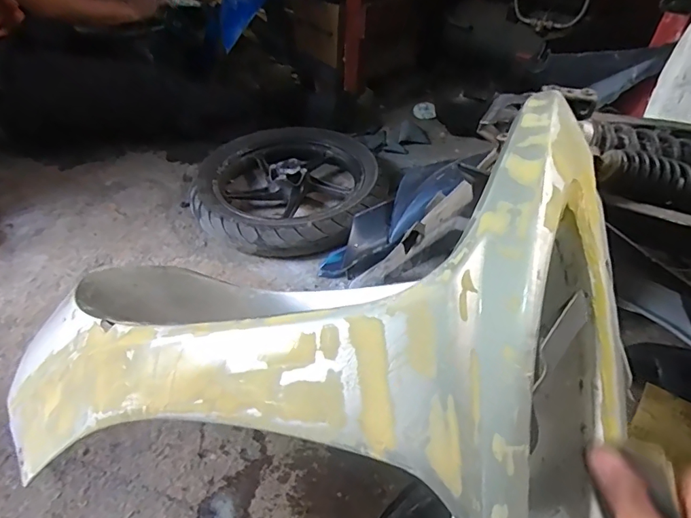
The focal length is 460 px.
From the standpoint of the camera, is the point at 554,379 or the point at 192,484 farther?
the point at 192,484

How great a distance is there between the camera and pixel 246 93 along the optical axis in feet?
5.709

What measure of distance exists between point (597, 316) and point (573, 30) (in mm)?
1203

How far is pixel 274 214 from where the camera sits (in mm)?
1173

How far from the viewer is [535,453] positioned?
338mm

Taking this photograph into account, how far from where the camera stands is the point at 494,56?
54.95 inches

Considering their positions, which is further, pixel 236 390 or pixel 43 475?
pixel 43 475

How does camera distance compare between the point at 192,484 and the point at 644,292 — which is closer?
the point at 192,484

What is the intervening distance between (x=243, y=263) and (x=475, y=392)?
794mm

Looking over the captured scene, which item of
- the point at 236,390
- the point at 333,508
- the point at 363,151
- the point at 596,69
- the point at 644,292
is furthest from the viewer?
the point at 363,151

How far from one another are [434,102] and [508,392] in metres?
1.384

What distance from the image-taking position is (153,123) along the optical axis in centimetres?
136.1

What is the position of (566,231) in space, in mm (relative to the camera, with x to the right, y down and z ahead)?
(168, -21, 353)

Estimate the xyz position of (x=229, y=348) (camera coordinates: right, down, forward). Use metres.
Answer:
(-0.090, 0.070, 0.353)

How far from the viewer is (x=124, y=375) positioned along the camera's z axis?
390 millimetres

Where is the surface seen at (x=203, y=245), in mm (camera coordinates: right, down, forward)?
(-337, -32, 1072)

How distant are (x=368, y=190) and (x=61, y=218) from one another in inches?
29.89

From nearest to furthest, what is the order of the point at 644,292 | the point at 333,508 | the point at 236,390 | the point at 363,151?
the point at 236,390 < the point at 333,508 < the point at 644,292 < the point at 363,151

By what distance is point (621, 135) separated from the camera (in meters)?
0.534

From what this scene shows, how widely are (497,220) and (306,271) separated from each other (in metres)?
0.694

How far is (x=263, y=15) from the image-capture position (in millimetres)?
1629

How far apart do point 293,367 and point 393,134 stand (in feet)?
3.990

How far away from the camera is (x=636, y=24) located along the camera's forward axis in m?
1.220
